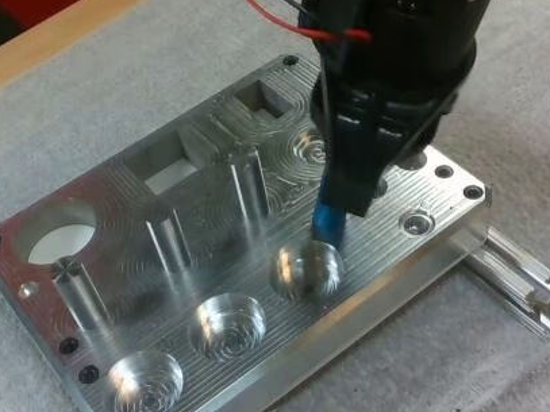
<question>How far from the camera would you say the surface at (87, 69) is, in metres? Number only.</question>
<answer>0.647</answer>
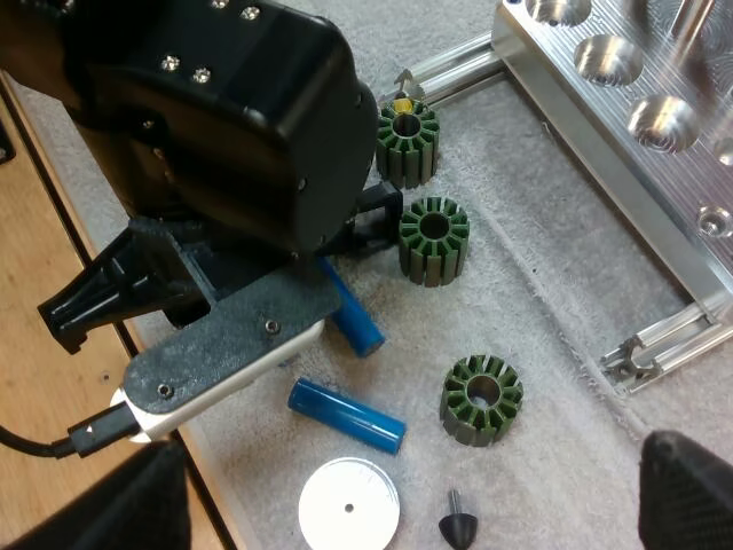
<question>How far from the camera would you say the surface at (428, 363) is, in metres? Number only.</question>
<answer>0.392</answer>
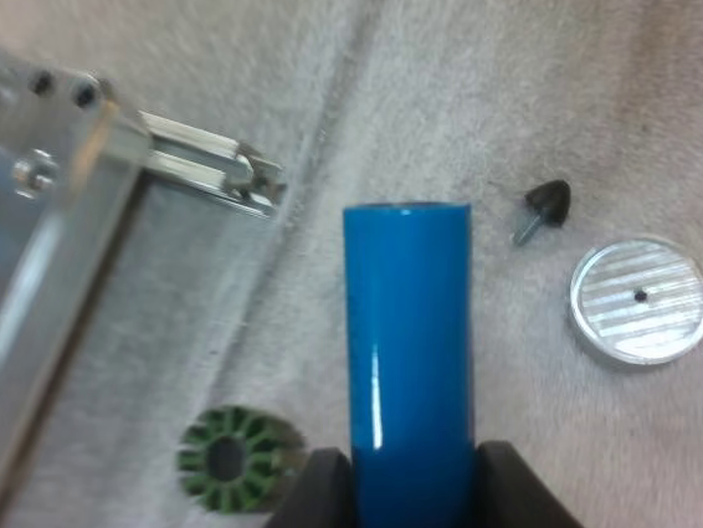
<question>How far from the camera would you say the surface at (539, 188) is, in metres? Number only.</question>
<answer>0.304</answer>
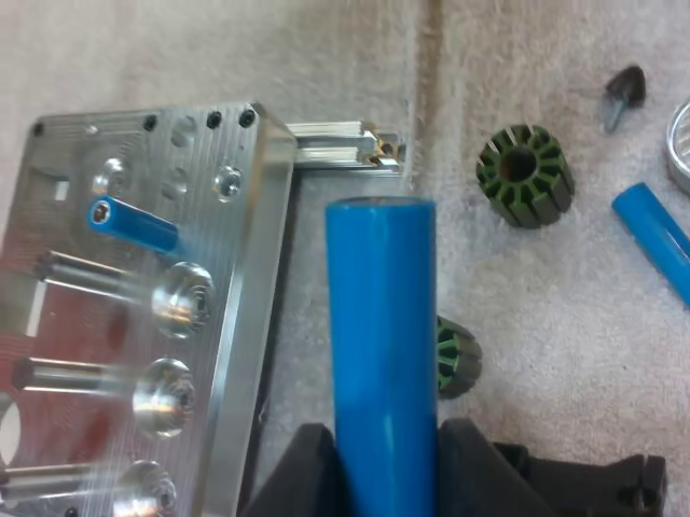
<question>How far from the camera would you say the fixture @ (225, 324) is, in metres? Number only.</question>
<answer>0.334</answer>
